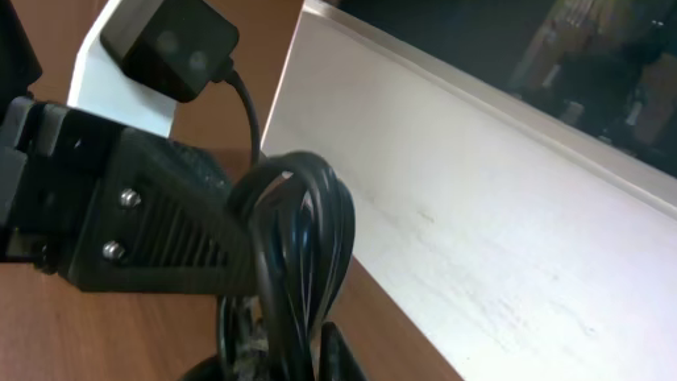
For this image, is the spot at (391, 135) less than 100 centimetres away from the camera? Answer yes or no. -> yes
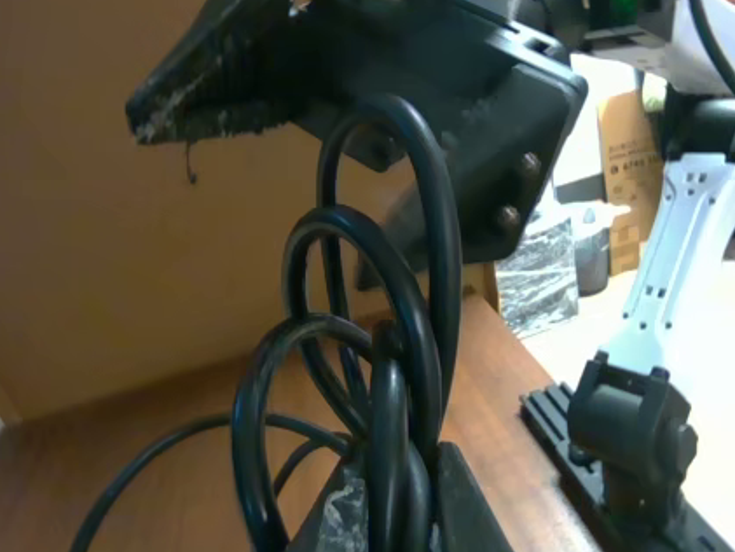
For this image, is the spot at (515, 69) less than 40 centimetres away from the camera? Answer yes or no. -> yes
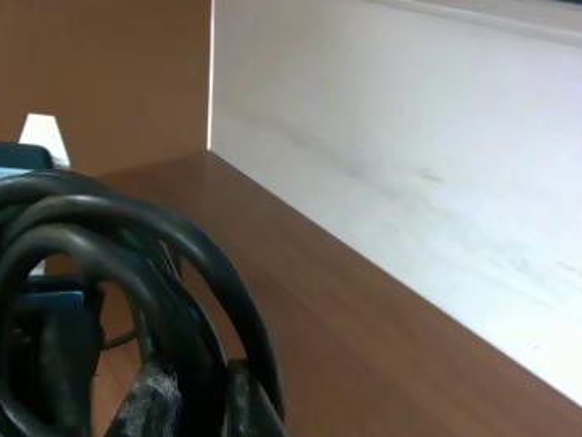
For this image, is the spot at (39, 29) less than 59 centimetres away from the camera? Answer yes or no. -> no
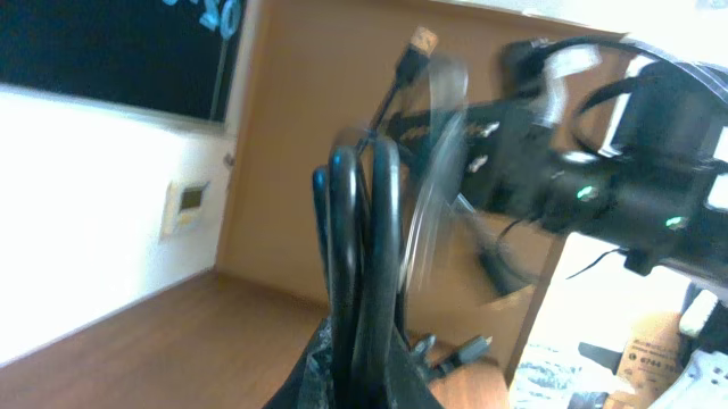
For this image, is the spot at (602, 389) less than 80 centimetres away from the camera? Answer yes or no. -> no
